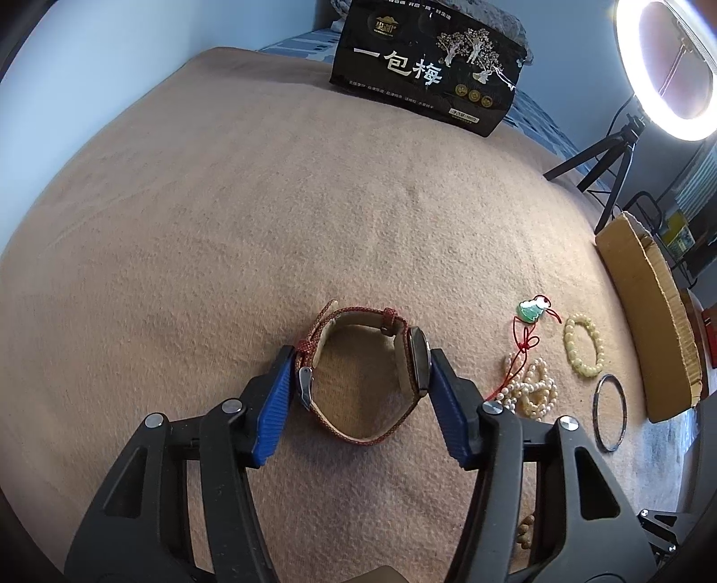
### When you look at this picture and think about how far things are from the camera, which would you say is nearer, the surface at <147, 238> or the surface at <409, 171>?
I'd say the surface at <147, 238>.

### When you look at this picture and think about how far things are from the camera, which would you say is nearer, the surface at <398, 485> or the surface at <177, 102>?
I'd say the surface at <398, 485>.

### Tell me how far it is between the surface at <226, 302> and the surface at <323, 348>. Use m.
They're about 0.05 m apart.

